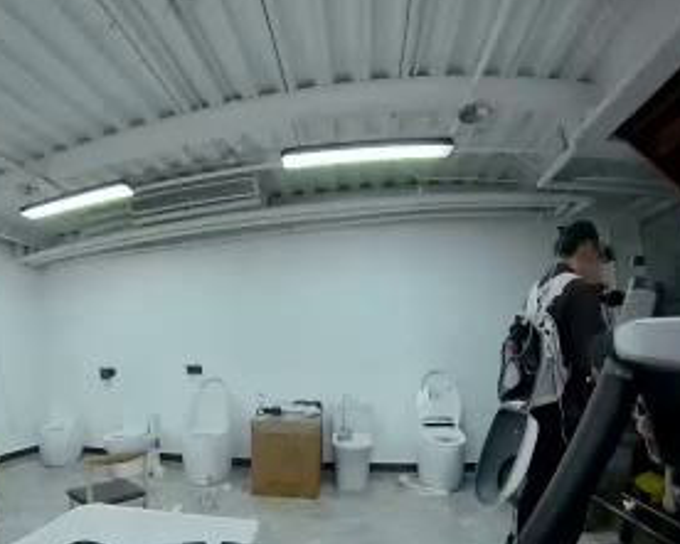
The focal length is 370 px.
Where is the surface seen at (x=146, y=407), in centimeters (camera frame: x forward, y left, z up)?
(360.7, 213.0, -150.6)

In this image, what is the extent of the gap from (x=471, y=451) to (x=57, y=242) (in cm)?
537.1

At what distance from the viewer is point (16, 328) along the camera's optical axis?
10.810 ft

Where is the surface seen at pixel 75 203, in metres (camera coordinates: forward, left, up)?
(2.680, 2.169, 0.704)

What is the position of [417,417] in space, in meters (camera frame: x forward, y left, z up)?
(3.621, -0.816, -1.382)

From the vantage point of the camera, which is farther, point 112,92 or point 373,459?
point 373,459

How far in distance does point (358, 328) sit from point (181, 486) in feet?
7.67

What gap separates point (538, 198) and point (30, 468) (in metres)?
5.80

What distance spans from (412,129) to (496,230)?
5.245 ft

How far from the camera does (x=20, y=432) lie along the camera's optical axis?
9.863ft

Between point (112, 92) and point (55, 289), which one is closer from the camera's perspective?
point (112, 92)

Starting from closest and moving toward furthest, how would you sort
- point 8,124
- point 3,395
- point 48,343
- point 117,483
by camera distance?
point 117,483, point 8,124, point 3,395, point 48,343

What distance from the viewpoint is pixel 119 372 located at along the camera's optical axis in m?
3.68

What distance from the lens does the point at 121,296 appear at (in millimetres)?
3884

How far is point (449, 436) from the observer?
3.29 meters

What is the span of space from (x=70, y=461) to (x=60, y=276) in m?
2.41

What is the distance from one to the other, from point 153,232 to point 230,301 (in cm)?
110.2

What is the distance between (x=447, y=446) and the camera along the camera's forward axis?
309.5 cm

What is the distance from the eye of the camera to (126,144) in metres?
2.50

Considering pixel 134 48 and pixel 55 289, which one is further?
pixel 55 289

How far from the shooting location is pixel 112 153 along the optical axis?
249.9 centimetres

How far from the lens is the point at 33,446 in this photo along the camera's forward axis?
10.287 feet

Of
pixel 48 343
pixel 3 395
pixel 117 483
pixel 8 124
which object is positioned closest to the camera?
pixel 117 483
